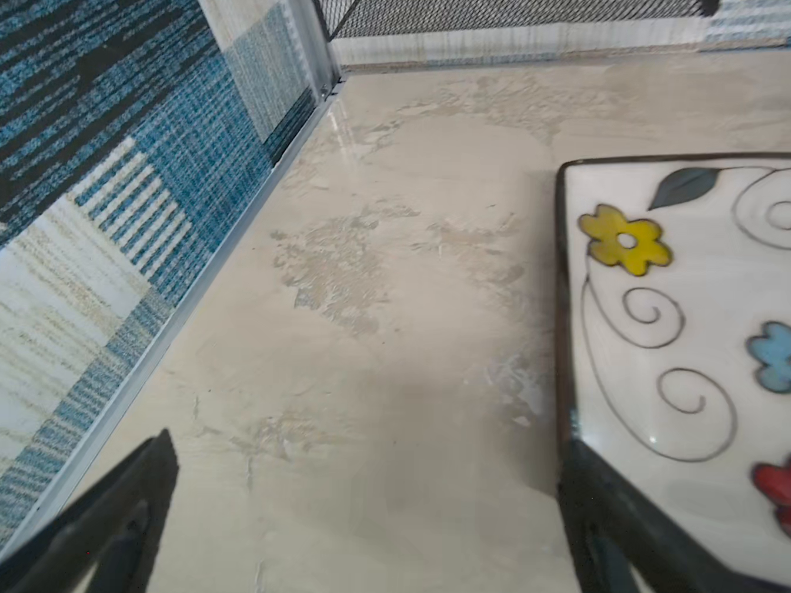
Is the square flowered plate at (756, 276) on the left or right of the gripper as seen in the photo? Tell me briefly.

Right, I think.

What is the depth gap between the gripper fingertips and the square flowered plate at (756, 276), along the approach direction only (centimetres)? Tell me briefly.

Estimated 11.0 centimeters.

